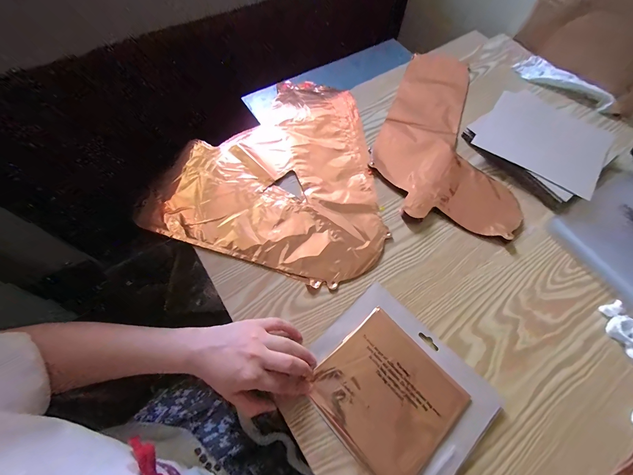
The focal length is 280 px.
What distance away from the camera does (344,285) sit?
38.6 cm

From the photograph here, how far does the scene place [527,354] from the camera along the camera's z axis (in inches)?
14.02

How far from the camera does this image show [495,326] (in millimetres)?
370

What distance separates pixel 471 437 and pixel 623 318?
0.865 ft

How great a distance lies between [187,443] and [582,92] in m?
0.911

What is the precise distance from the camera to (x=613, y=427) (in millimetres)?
323

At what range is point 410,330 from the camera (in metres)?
0.361

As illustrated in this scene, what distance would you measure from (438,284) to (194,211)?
369mm

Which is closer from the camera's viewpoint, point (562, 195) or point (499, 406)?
point (499, 406)

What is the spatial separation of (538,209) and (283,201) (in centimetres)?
40.2

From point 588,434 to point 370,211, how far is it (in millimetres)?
365

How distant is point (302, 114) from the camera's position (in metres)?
0.524

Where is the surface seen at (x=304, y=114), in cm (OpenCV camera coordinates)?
(-2.3, -22.8, 52.4)

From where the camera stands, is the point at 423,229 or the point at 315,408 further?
the point at 423,229

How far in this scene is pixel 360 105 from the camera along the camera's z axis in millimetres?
549

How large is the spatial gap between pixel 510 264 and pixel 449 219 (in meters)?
0.104

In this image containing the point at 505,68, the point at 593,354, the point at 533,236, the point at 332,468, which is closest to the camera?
the point at 332,468

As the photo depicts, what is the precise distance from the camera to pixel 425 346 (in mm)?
350

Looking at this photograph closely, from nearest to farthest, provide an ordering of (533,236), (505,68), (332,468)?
(332,468), (533,236), (505,68)

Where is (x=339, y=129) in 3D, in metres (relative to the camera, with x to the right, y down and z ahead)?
(0.042, -0.195, 0.512)

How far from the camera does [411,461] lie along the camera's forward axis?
297mm

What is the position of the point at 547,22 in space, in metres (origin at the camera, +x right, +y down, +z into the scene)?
(0.485, -0.451, 0.594)

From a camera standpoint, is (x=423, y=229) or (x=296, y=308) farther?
(x=423, y=229)
